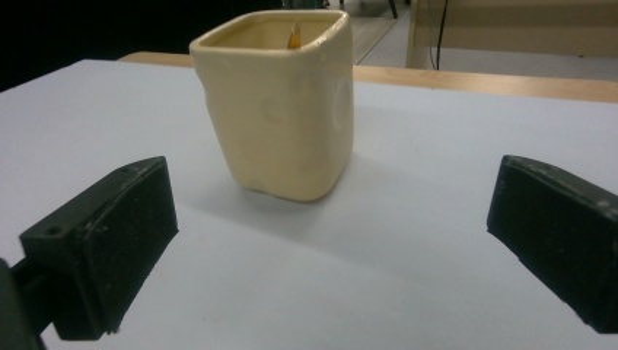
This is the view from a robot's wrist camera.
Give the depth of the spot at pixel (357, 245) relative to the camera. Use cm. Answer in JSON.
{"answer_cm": 19.8}

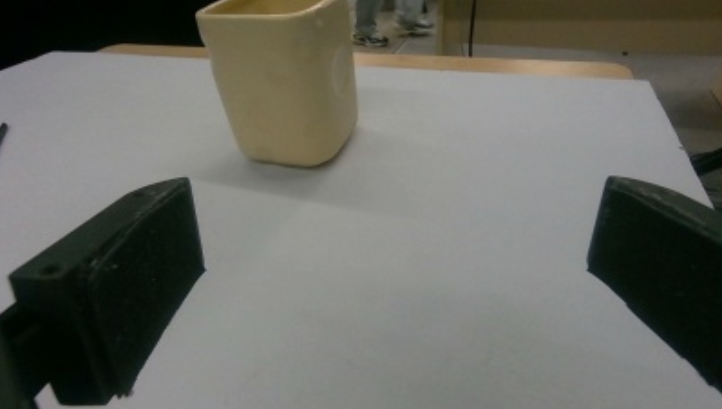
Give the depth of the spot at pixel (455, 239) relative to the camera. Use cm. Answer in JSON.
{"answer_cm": 22.9}

